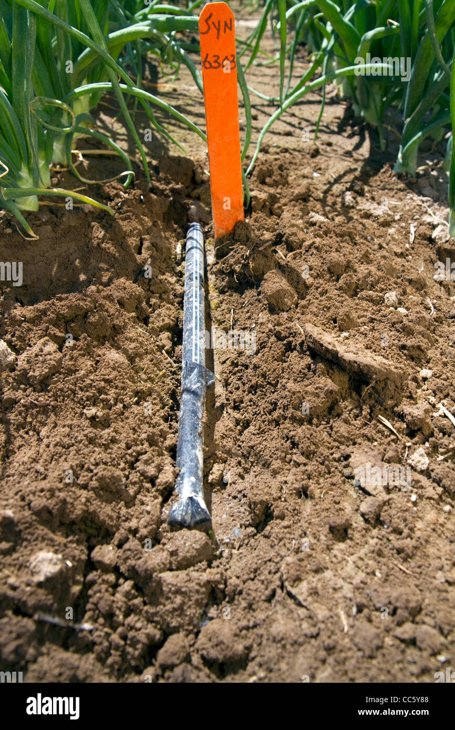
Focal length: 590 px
Prompt: Width of the black drip irrigation tape greater than 4 centimeters?
Response: no

Prompt: How far is the black drip irrigation tape from me, looking through this camera in cm? Roughly is fine. Number only.
Response: 47

